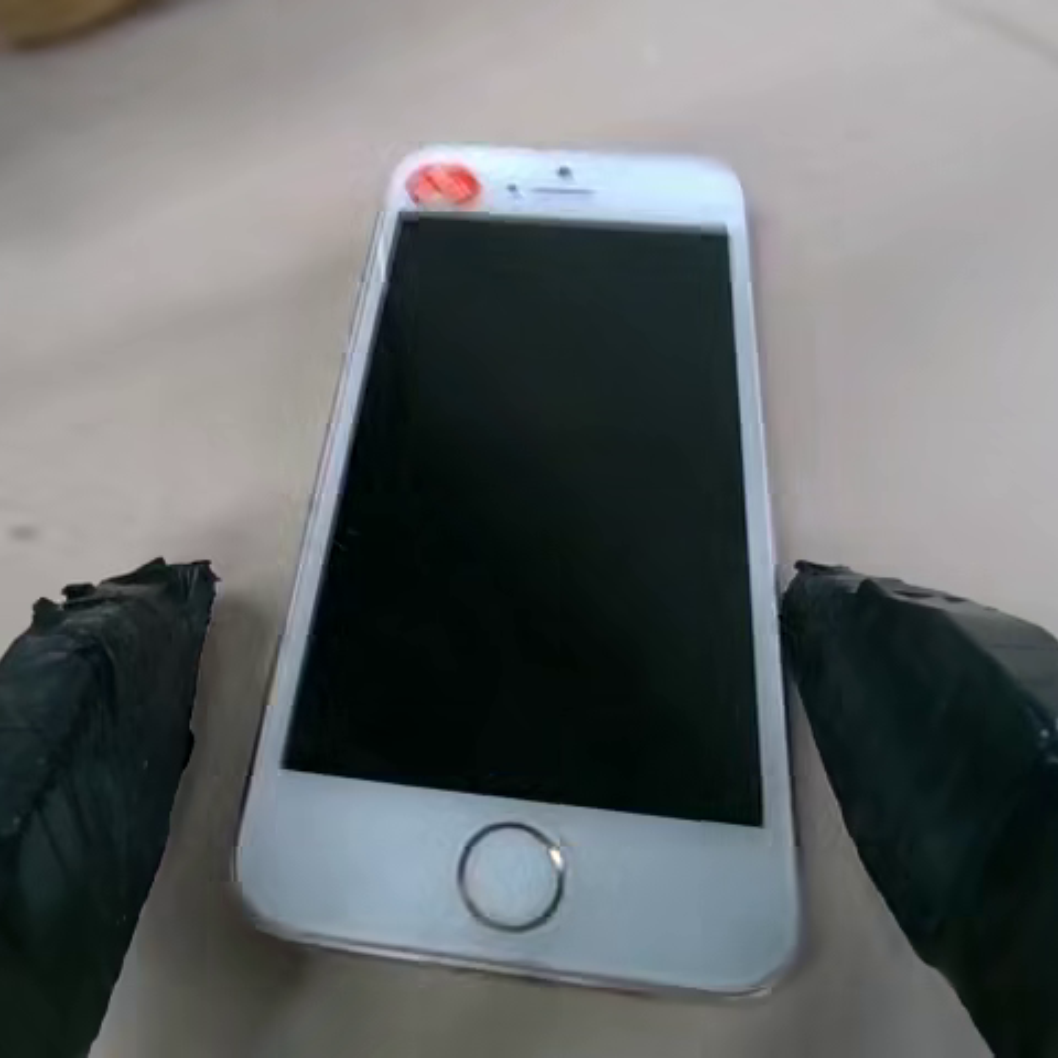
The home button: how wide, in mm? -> 10 millimeters
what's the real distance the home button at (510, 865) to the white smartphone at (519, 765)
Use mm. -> 10 millimeters
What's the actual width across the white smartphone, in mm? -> 55 millimeters
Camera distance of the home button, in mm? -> 87 millimeters
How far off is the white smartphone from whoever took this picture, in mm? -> 92 millimeters
